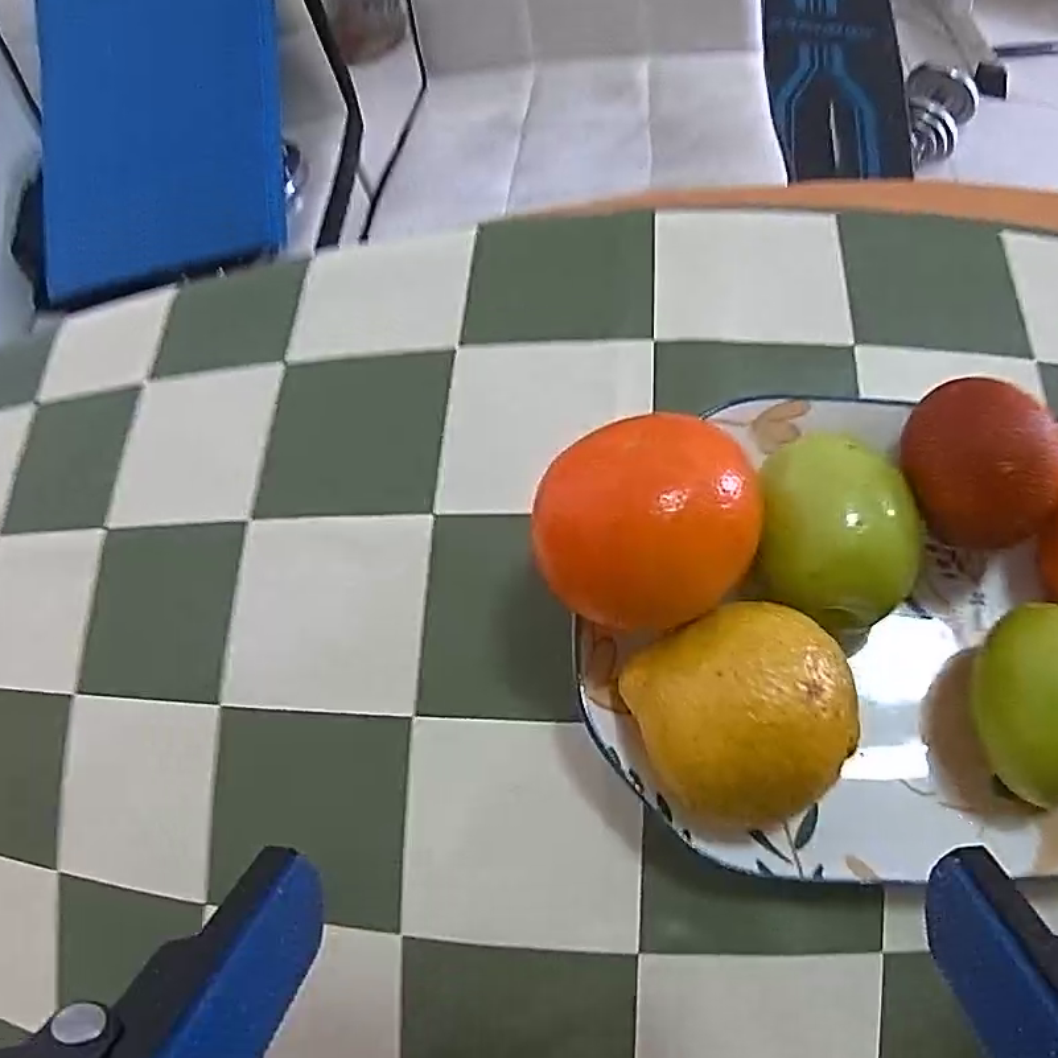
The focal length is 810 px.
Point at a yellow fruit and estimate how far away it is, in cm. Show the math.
Pixel: (742, 708)
Endpoints: (651, 764), (847, 666)
Size in pixels = sqrt((847 - 651)^2 + (764 - 666)^2) = 219 px
Actual size ≈ 5.8 cm
Distance = focal length * actual size / size in pixels = 810 * 5.8 / 219 = 21.5 cm
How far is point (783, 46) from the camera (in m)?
1.133
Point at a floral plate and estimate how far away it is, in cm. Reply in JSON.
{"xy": [912, 798], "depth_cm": 24.5}
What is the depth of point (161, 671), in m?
0.289
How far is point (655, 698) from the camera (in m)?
0.213
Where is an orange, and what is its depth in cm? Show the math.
Pixel: (647, 518)
Endpoints: (531, 522), (761, 522)
Size in pixels = 761 - 531 = 230 px
Actual size ≈ 6.2 cm
Distance = focal length * actual size / size in pixels = 810 * 6.2 / 230 = 21.8 cm
